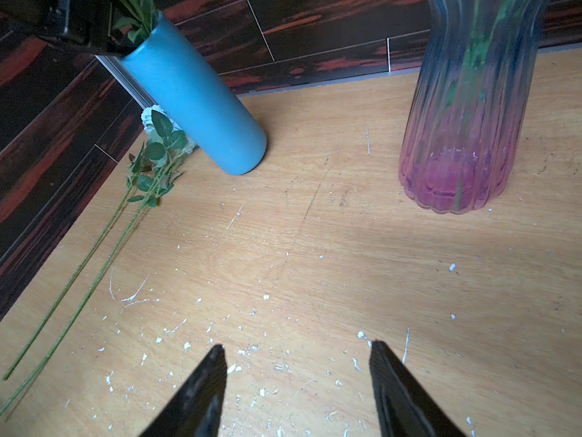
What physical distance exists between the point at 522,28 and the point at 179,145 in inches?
19.59

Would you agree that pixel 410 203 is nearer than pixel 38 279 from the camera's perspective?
Yes

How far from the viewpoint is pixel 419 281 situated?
0.814ft

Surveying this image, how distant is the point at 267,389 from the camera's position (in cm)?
25.2

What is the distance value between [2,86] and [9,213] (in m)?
0.246

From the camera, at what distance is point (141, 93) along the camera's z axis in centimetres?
71.2

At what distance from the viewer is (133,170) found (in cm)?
50.2

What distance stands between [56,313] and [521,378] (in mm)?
642

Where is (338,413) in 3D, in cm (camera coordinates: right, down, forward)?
(4.3, 16.4, 22.2)

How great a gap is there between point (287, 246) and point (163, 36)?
0.892ft

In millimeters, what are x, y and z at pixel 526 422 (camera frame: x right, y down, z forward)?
(173, 139, 178)

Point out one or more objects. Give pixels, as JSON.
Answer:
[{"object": "pink glass vase", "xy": [463, 152]}]

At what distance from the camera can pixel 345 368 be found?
23.6 cm

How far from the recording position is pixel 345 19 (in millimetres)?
398

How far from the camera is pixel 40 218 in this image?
573 millimetres

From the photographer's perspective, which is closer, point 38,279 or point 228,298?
point 228,298

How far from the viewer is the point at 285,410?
9.37 inches

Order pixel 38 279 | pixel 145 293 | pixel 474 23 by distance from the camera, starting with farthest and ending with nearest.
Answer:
pixel 38 279 > pixel 145 293 > pixel 474 23
